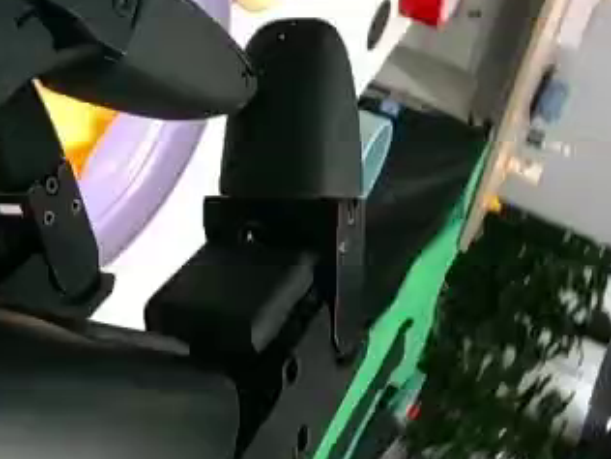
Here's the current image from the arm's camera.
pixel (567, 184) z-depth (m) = 2.6
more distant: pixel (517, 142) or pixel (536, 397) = pixel (536, 397)
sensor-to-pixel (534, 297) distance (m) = 4.2
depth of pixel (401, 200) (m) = 1.1
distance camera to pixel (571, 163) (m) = 2.6
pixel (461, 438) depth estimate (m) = 4.4
